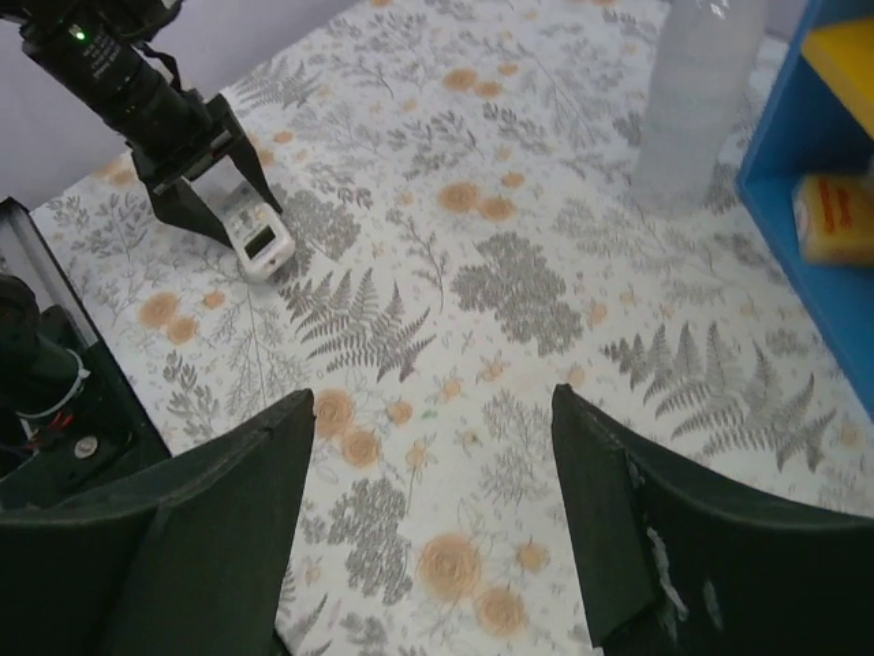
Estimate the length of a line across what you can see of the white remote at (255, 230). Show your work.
Actual size ≈ 4.7 cm
Opposite edges: (233, 245), (277, 217)
Size in the image = √((277 - 233)² + (245 - 217)²) = 52 px
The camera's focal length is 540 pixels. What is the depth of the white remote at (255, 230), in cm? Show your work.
Depth = focal length · actual size / size in the image = 540 · 4.7 / 52 = 48.8 cm
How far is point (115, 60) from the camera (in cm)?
38.3
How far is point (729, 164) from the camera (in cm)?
47.6
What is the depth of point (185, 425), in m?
0.434
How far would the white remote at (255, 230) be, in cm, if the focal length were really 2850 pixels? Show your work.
Depth = focal length · actual size / size in the image = 2850 · 4.7 / 52 = 257.6 cm
